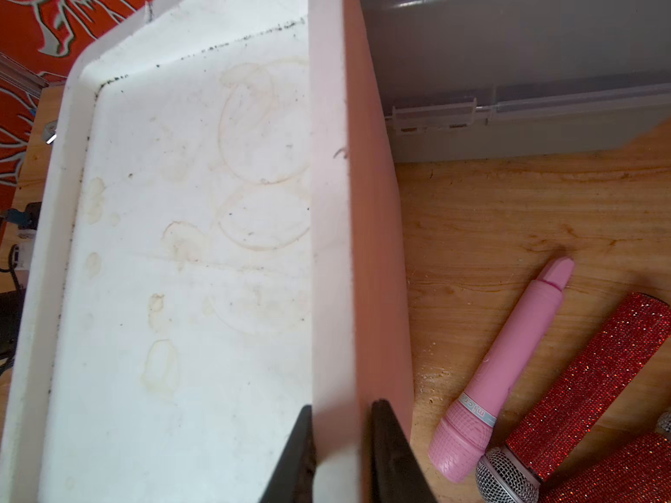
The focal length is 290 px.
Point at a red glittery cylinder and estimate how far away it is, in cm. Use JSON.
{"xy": [643, 322], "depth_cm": 25.9}
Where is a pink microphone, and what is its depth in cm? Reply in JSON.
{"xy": [464, 428], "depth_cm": 27.9}
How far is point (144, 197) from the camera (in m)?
0.158
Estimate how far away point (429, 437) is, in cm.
31.8
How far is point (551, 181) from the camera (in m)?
0.328
